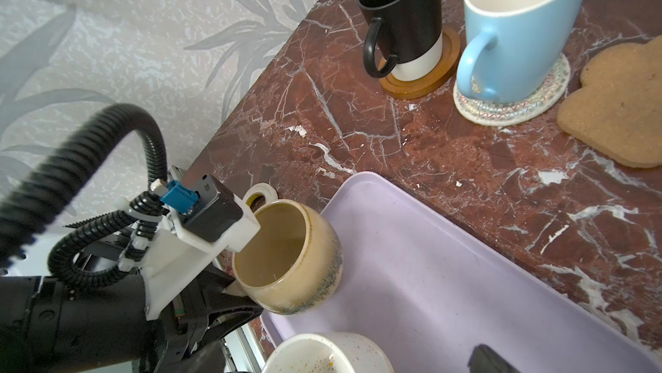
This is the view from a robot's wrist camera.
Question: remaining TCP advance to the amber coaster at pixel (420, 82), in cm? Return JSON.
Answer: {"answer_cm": 29.8}

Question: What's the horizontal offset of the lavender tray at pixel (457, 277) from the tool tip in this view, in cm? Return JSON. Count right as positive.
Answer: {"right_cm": 11.1}

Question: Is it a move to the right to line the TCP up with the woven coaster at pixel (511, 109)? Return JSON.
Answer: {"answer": true}

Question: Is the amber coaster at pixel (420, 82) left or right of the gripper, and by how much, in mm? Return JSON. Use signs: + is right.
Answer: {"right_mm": 105}

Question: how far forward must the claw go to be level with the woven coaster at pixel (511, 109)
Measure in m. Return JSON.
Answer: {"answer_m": 0.216}

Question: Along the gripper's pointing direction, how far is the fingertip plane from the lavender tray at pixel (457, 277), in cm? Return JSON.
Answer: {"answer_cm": 12.1}

